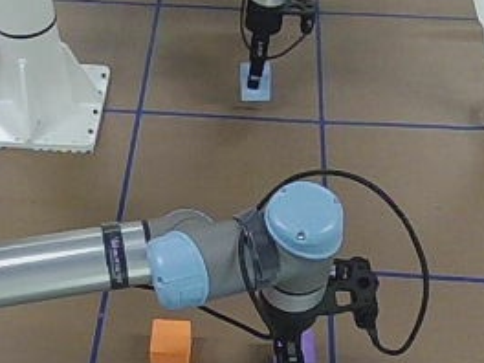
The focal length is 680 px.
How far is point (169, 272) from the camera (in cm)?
64.3
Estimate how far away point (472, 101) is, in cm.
149.6
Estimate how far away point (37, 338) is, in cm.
115.1
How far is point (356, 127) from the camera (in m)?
1.46
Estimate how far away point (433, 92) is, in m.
1.52
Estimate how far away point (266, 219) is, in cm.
66.2
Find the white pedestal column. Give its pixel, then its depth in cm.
(35, 92), 136.4 cm
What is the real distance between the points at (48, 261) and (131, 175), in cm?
64.5
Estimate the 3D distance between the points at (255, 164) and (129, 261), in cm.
69.7
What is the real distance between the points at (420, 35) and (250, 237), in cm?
123.2
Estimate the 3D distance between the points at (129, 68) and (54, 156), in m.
0.32
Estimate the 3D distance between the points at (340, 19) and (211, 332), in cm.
97.1
